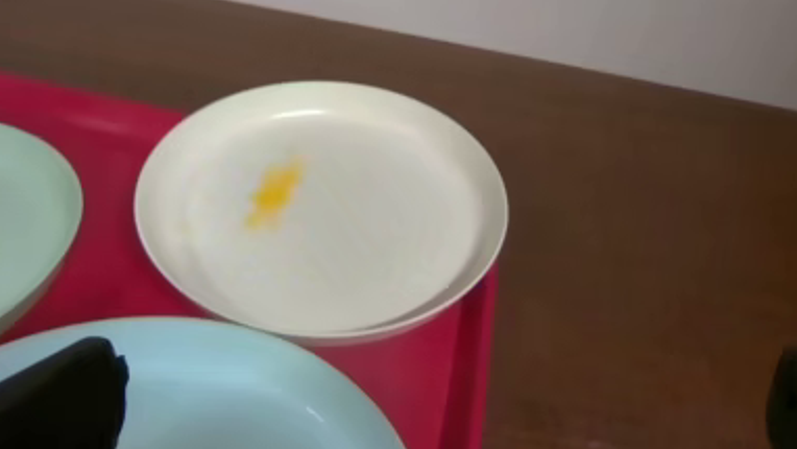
Query: how far forward along the gripper's axis is the tray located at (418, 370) relative to the finger tips
Result: Something like 152 millimetres.
Query: Tell me the sideways distance I'd have to cover to line up with the white plate located at (255, 429).
Result: For the white plate located at (255, 429): 71 millimetres to the left.
Query: Which direction and how far sideways to align the fingertips with the tray?
Result: That's 12 millimetres to the left.
Query: up or down in the picture so the gripper points at the white plate located at (255, 429)
Result: Head down to aim at the white plate located at (255, 429).
